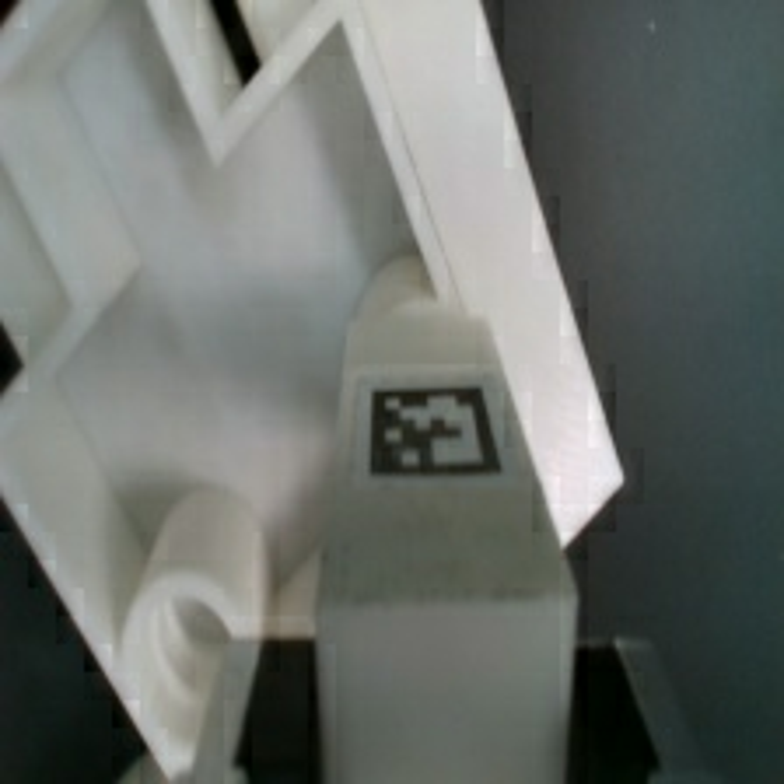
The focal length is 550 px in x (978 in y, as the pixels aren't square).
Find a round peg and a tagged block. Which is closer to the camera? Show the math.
Round peg: pixel (194, 624), depth ~ 16.3 cm
Tagged block: pixel (439, 526), depth ~ 7.4 cm
Comparison: 7.4 < 16.3
Answer: tagged block
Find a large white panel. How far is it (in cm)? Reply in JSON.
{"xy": [316, 211], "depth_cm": 14.6}
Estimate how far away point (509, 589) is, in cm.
6.8
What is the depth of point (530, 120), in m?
0.146
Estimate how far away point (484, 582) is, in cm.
6.9
